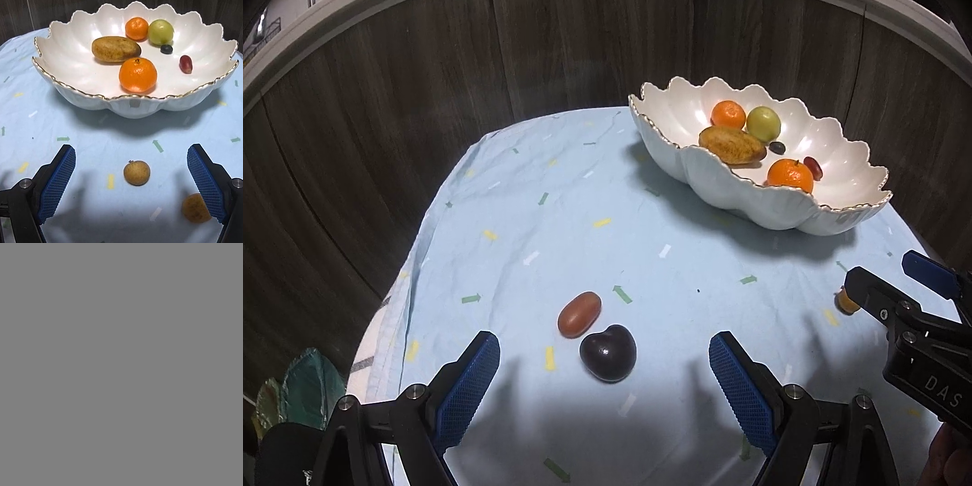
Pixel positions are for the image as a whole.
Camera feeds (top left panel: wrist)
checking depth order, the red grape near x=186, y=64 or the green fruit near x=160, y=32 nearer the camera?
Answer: The red grape is the nearer one.
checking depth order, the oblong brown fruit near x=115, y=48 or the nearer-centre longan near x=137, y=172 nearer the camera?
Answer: The nearer-centre longan is the nearer one.
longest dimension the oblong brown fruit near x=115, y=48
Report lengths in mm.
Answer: Best guess, 75 mm.
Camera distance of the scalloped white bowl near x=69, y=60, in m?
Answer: I'd estimate 0.272 m.
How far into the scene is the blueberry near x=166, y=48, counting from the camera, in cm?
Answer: It's roughly 29.6 cm from the lens.
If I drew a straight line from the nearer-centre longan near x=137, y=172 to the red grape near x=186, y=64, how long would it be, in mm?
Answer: I'd say 177 mm.
